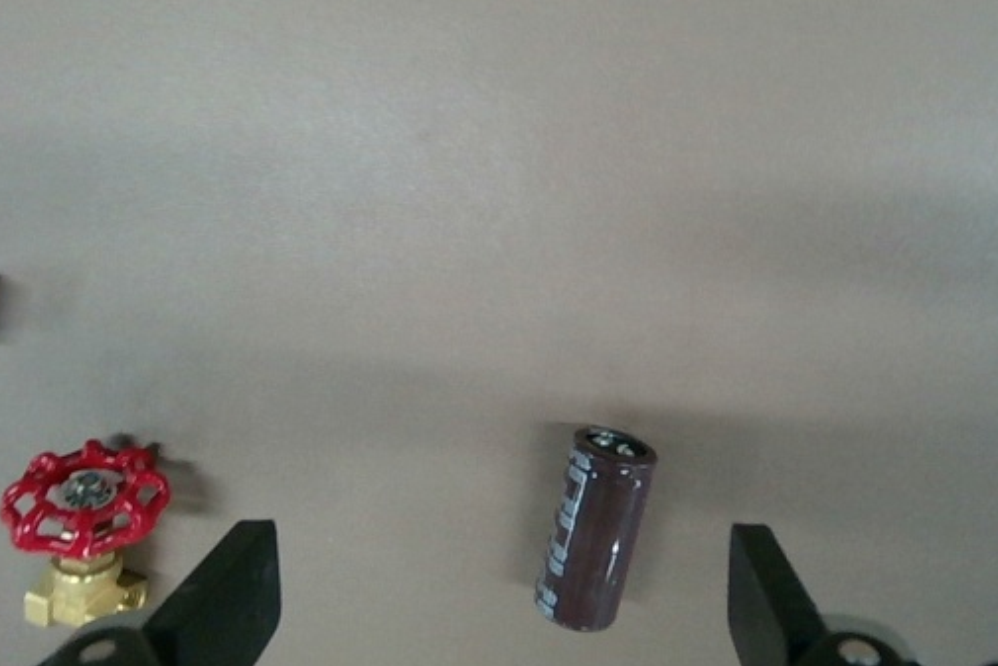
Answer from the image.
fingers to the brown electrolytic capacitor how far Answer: 9.1 centimetres
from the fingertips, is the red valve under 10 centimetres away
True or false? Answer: false
